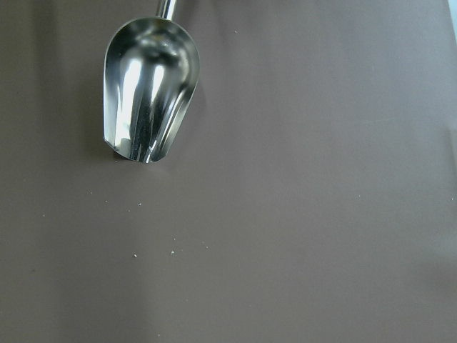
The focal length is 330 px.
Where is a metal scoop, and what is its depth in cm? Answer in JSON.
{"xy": [146, 92], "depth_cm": 35.1}
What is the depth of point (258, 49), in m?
0.390
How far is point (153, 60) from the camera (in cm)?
35.1
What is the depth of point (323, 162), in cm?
38.3
